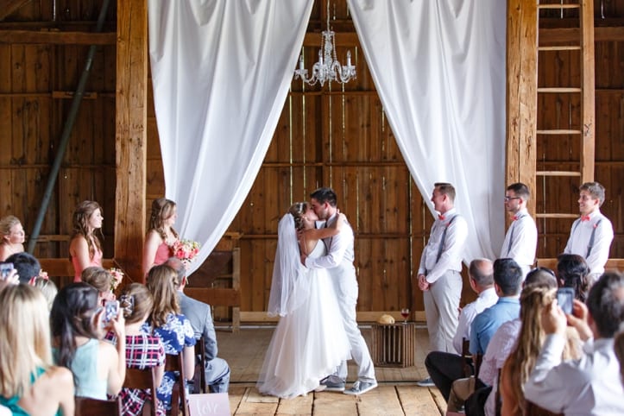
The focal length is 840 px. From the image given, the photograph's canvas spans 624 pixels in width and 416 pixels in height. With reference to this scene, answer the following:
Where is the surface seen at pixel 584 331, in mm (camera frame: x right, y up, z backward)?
(1085, -493, -3326)

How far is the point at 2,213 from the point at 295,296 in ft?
20.4

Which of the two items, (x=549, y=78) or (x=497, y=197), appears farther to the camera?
(x=549, y=78)

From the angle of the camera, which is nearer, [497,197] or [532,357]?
[532,357]

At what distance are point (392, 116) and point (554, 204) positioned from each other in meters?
4.77

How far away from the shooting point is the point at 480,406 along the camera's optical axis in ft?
14.1

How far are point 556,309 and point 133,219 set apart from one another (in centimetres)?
446

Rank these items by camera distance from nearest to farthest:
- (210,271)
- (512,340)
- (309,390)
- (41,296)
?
(41,296)
(512,340)
(309,390)
(210,271)

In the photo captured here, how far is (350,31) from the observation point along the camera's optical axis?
1091 cm

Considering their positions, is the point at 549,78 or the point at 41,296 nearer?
the point at 41,296

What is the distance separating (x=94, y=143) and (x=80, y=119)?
37 cm

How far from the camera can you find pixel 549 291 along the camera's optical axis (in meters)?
3.26

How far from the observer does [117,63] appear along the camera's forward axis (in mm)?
6949

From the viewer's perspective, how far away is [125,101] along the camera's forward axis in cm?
695

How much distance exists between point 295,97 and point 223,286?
8.64ft

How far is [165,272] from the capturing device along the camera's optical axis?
4.55 meters

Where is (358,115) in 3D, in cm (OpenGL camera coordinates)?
(61, 121, -1095)

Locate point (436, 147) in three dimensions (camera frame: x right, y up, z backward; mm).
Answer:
(1015, 497, -6828)

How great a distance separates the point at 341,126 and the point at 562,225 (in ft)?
10.3

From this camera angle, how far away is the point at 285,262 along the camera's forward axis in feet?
21.4

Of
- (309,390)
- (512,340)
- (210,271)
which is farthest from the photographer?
(210,271)

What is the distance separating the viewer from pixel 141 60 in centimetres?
694

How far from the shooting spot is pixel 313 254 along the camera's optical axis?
21.5ft
